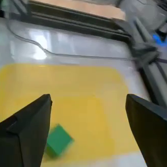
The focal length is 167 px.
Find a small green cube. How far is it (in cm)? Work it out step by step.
Location: (58, 140)
Edge pixels: (47, 152), (66, 131)
Apparent size = √((66 − 47)² + (152 − 131)²) = 28 px
Real size ≈ 3.6 cm
Depth = focal length × real size ÷ apparent size = 167 × 3.6 ÷ 28 = 21.5 cm
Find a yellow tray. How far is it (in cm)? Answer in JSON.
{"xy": [76, 94], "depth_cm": 30.6}
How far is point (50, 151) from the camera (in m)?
0.213
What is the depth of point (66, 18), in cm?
43.6
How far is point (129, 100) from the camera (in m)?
0.101
